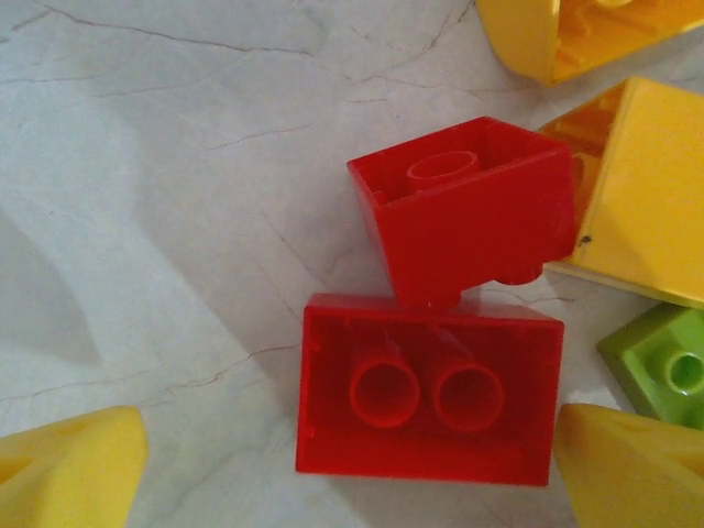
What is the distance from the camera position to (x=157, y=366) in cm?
10.2

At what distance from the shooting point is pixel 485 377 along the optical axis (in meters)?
0.081

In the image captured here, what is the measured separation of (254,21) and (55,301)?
0.262 ft

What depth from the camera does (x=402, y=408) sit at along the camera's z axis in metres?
0.080

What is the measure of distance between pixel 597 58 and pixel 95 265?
11.5 centimetres

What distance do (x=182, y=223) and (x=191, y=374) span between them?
3.6 centimetres

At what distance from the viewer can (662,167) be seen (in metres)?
0.068

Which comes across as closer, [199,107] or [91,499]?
[91,499]

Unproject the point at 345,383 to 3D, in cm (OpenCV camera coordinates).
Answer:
(0.0, 2.4, 8.8)

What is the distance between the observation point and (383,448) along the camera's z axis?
85 mm

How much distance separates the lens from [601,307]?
0.333 feet

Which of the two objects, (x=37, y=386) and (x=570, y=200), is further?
(x=37, y=386)

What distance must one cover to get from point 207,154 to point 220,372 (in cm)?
5.1

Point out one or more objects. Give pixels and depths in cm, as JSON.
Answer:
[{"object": "upturned red brick", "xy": [429, 389], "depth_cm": 8.3}]

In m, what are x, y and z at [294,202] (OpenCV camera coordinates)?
(-0.012, -0.014, 0.100)

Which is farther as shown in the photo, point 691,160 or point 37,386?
point 37,386

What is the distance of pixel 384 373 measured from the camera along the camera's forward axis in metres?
0.084

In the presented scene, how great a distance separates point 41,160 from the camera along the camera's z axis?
99 millimetres
